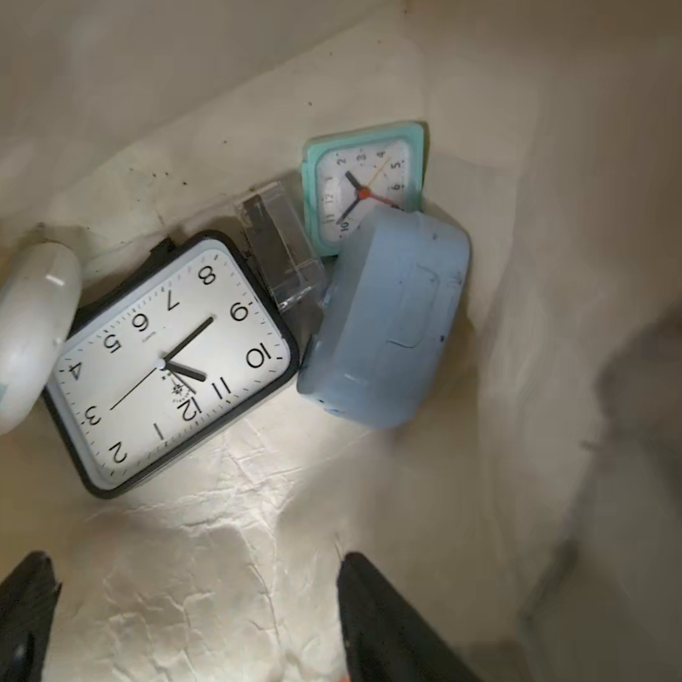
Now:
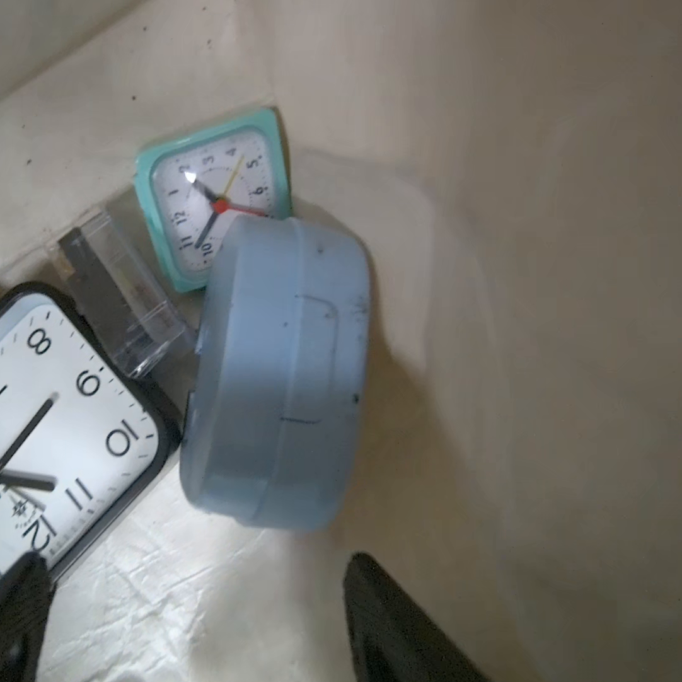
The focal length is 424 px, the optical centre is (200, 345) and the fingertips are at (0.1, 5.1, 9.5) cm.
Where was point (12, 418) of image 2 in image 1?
[180, 326]
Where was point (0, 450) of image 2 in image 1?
[169, 347]
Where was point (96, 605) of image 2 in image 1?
[211, 475]
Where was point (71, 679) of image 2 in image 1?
[188, 519]
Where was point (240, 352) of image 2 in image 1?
[365, 297]
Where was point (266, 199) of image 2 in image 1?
[401, 194]
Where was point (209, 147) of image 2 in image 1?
[365, 147]
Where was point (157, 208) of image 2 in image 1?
[316, 189]
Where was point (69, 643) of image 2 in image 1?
[188, 496]
